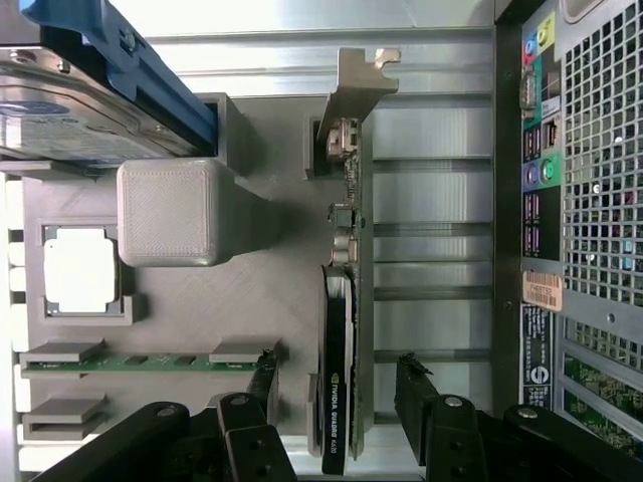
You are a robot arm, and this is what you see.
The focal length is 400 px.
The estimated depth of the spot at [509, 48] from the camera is 22.2 centimetres.
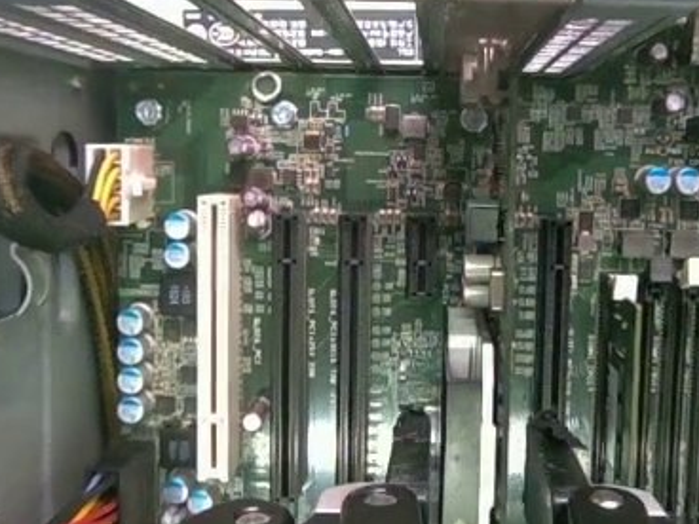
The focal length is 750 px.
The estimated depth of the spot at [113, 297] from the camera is 24.2 centimetres.
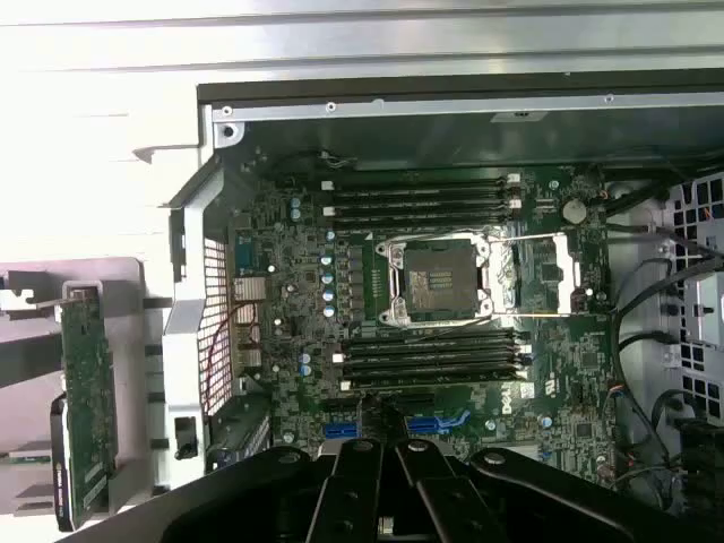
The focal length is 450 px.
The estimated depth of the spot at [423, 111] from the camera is 21.5 centimetres.
